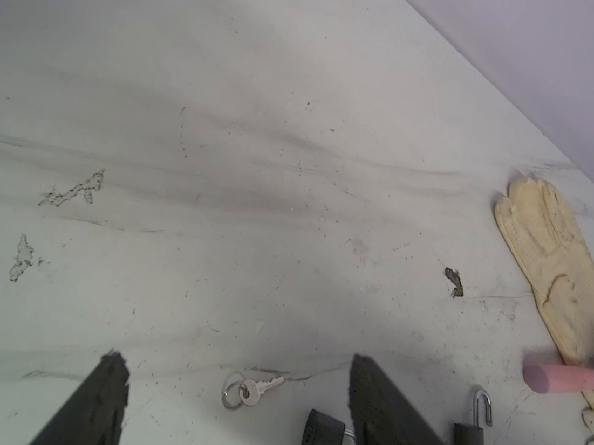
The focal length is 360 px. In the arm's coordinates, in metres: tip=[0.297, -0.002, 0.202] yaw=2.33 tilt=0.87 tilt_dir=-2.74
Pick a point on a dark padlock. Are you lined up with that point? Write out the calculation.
Dark padlock: at (325, 431)
Where the gripper would land if it went straight down: (139, 334)
Error right in the picture ≈ 0.143 m
Error up in the picture ≈ -0.068 m
Picture right, in the arm's axes = (cos(yaw), sin(yaw)) = (cos(2.33), sin(2.33)) = (-0.688, 0.725)
Picture up, in the arm's axes = (-sin(yaw), cos(yaw)) = (-0.725, -0.688)
Move = error right · picture right + error up · picture up = 0.143 · (-0.688, 0.725) + (-0.068) · (-0.725, -0.688) = (-0.049, 0.150) m
New position = tip + move = (0.297, -0.002) + (-0.049, 0.150) = (0.248, 0.148) m
Length of the move = √((-0.049)² + 0.150²) = 0.158 m
Lined up (within 0.02 m)? 0.158 ≥ 0.02, so no
